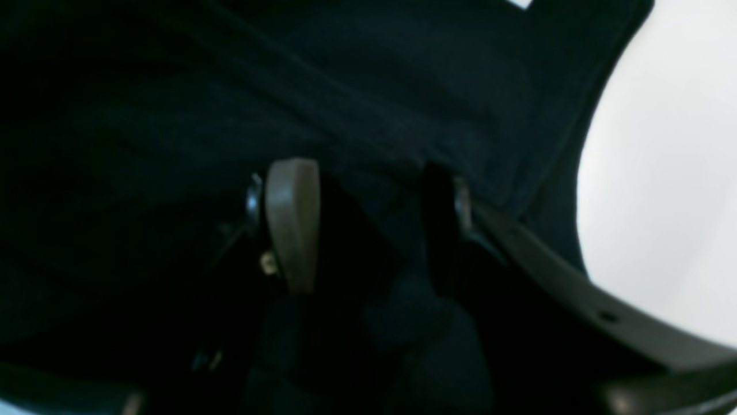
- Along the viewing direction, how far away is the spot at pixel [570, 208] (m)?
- 0.131 m, roughly.
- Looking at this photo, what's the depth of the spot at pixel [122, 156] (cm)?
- I'd say 10.8 cm.
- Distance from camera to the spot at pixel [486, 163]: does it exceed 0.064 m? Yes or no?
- Yes
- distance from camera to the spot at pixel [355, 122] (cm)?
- The depth is 11.5 cm.
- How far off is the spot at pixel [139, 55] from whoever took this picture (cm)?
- That's 10.6 cm.
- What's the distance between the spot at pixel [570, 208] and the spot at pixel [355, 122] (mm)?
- I get 96 mm.
